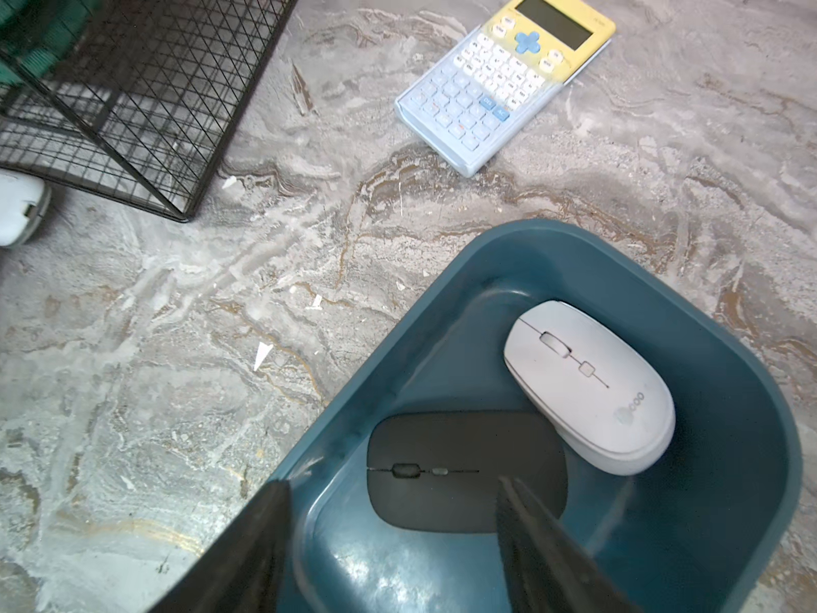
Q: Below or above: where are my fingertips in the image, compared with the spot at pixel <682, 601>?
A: Above
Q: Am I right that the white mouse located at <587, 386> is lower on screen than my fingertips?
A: No
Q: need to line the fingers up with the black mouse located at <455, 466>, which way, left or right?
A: Right
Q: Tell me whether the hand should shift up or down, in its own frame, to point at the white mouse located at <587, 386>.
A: Down
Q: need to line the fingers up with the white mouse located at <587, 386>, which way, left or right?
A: Right
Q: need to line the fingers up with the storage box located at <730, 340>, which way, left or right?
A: Right
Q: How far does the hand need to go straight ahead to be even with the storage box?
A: 7 cm
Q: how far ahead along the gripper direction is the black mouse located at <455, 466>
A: 7 cm
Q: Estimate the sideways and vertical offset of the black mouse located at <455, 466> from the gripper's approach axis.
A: 3 cm right; 7 cm down
